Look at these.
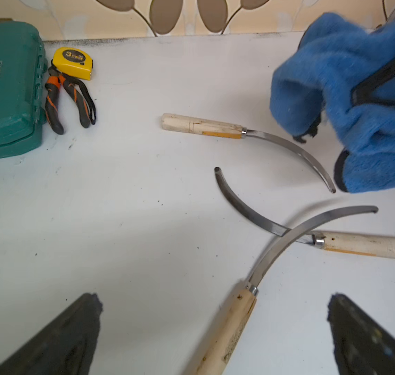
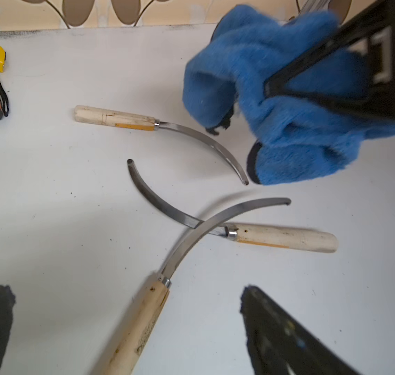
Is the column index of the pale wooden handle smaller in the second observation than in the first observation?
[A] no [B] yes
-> [B]
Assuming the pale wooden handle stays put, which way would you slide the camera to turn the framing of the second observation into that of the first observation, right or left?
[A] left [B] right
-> [A]
